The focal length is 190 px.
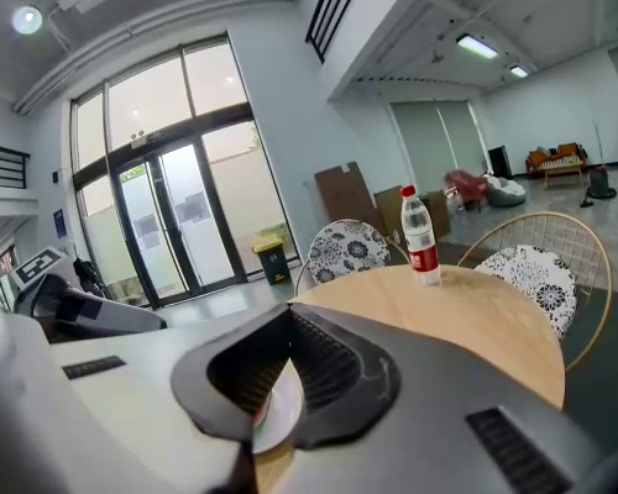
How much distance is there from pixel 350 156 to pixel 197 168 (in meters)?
2.278

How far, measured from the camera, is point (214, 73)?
1.984 metres

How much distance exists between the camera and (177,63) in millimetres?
1756

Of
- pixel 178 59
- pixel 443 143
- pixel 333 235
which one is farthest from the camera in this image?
pixel 443 143

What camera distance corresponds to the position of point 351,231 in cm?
87.8

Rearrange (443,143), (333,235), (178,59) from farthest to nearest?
(443,143)
(178,59)
(333,235)

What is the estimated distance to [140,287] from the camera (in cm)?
239.6

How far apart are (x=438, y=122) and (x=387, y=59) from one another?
186.5 centimetres

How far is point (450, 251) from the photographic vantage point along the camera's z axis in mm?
2061

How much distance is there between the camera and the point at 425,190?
293.7 centimetres

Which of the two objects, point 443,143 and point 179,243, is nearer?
point 179,243

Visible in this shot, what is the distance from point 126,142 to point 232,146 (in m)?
1.834

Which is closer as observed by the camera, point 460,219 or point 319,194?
point 319,194

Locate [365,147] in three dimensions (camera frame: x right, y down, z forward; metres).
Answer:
(0.871, -1.458, 2.511)

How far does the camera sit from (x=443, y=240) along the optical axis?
97.63 inches

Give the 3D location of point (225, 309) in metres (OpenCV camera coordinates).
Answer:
(-1.008, 0.797, 2.175)

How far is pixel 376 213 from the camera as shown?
2444mm

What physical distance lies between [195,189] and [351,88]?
9.359ft

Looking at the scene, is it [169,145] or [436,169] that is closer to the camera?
[169,145]

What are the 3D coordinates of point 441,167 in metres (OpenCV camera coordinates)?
(2.567, -1.407, 2.986)

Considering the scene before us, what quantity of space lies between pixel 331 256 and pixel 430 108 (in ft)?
13.144

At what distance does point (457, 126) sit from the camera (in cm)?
294.3

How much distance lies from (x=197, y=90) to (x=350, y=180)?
109.62 inches
